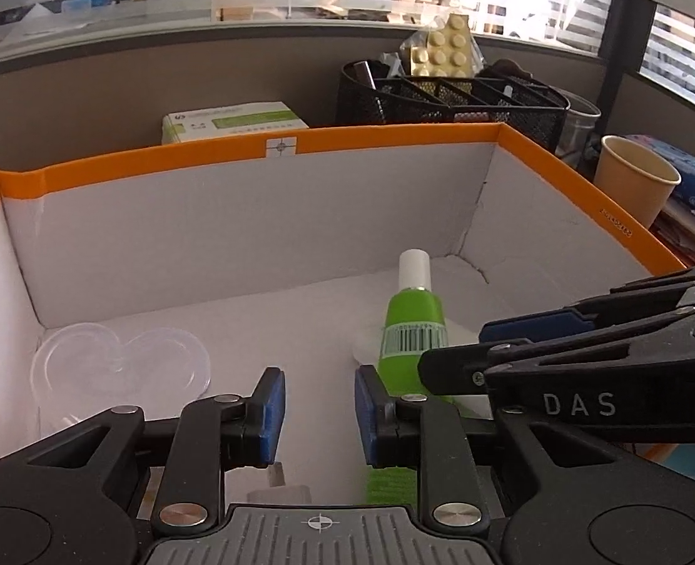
Q1. Please estimate how far the spot at pixel 317,256 lies from the spot at pixel 553,50. Report lengths in cm. Round it. Number only.
A1. 39

Q2. Is the spot at pixel 574,186 located more distant from the camera compared to the spot at pixel 478,236?
A2. no

Q3. What is the depth value of the spot at pixel 553,50 (cm)? Round it. Number only.
A3. 45

Q4. Need to know how much deeper the spot at pixel 317,256 is than the spot at pixel 617,456. Report lengths in cm. Round it. Number only.
A4. 20

Q5. how far is the spot at pixel 574,186 from the spot at pixel 624,192 in real life
Report lengths in cm. Round it. Number only.
A5. 13

Q6. Guess how far the spot at pixel 383,142 is from the lens. Report lengths in cm. Round it. Number only.
A6. 24

Q7. What's the depth to the spot at pixel 624,192 (cm)? Round it. Number only.
A7. 32

Q8. Distance of the spot at pixel 383,142 relative to the spot at pixel 617,456 (cm)? Round it. Number only.
A8. 20

